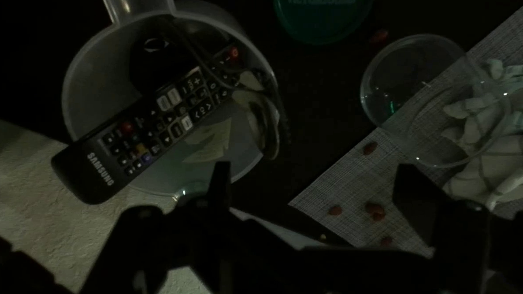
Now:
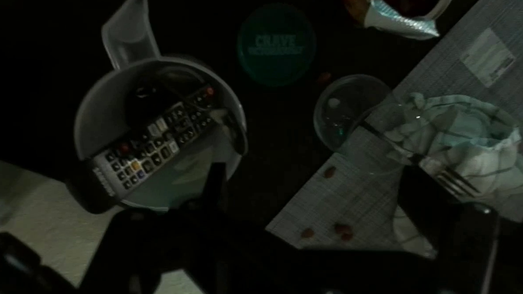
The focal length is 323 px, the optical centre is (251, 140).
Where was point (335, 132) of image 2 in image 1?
[384, 104]
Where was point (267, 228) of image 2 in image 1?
[291, 202]
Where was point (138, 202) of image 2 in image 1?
[142, 186]
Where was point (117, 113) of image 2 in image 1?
[121, 74]
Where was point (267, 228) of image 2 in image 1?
[291, 203]
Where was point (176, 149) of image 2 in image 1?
[189, 126]
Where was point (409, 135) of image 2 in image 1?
[476, 113]
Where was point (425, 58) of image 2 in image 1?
[515, 14]
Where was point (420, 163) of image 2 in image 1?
[481, 148]
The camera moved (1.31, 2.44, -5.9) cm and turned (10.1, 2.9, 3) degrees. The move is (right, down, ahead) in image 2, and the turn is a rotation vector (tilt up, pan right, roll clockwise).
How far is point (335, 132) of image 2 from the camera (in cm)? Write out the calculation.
Match in image 1: (384, 104)
Lens distortion: small
With the camera's turn undone = (384, 104) rotated by (-10.1, -2.9, -3) degrees = (364, 155)
Shift in x = 364 − 335 = 29 px
Pixels from centre = 364 − 251 = 113 px
Depth = (focal length × move right − pixels from centre × move ahead) ÷ shift = (323 × 1.31 − 113 × (-5.9)) ÷ 29 = (423.13 − (-666.7)) ÷ 29 = 1089.83 ÷ 29 = 37.6 cm
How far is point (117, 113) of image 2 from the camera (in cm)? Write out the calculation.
Match in image 1: (121, 74)
Lens distortion: small
With the camera's turn undone = (121, 74) rotated by (-10.1, -2.9, -3) degrees = (102, 138)
Shift in y = 138 − 113 = 25 px
Pixels from centre = 138 − 140 = -2 px
Depth = (focal length × move down − pixels from centre × move ahead) ÷ shift = (323 × 2.44 − (-2) × (-5.9)) ÷ 25 = (788.12 − 11.8) ÷ 25 = 776.32 ÷ 25 = 31.1 cm
